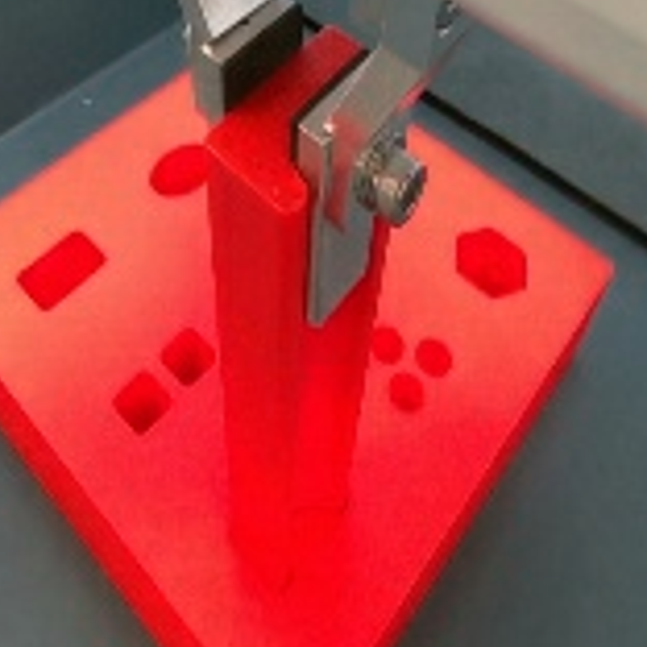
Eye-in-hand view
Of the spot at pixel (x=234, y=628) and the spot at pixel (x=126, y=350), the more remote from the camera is the spot at pixel (x=126, y=350).
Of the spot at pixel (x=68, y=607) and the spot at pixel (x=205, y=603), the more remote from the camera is the spot at pixel (x=68, y=607).
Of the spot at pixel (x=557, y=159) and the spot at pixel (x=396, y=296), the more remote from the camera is the spot at pixel (x=557, y=159).
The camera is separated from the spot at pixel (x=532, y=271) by 309 mm.
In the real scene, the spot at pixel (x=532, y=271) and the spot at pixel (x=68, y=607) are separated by 232 mm, point to point.
